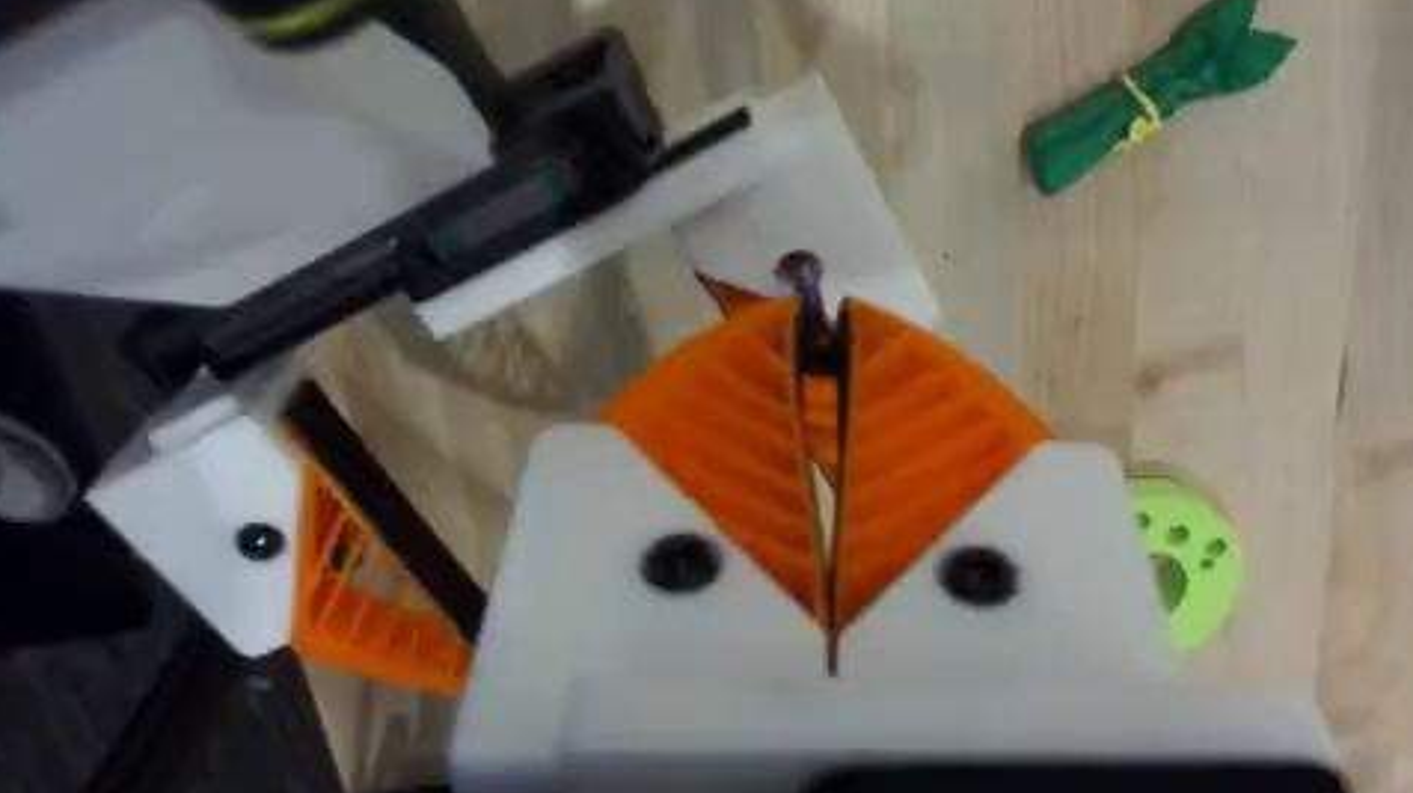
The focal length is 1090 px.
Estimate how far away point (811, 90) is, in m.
0.208
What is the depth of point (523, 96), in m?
0.215
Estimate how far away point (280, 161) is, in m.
0.151
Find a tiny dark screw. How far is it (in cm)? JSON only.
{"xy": [978, 571], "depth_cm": 12.0}
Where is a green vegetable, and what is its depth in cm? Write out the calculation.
Position in the image: (1215, 57)
Opposite edges: (1026, 154), (1256, 30)
Size in the image = √((1256 - 1026)² + (154 - 30)²) = 261 px
Physical size ≈ 8.7 cm
Depth = focal length · physical size / size in the image = 1090 · 8.7 / 261 = 36.3 cm
